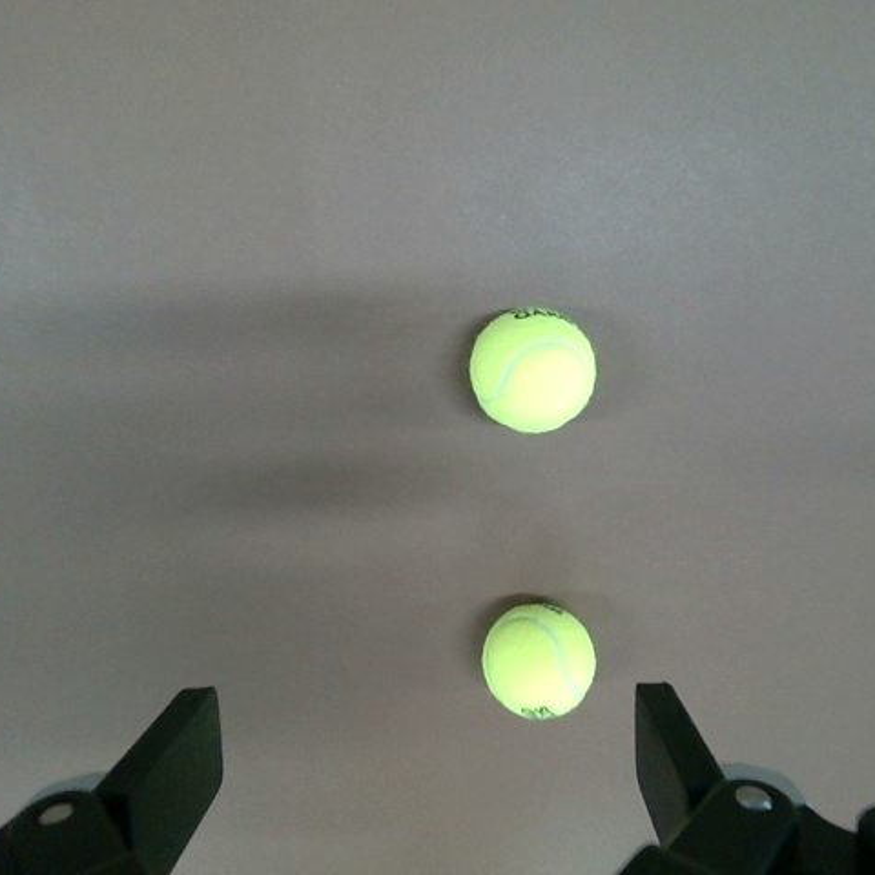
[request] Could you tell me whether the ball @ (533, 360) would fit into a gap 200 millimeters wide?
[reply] Yep.
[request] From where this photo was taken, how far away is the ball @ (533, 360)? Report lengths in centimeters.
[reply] 35.6 centimeters.
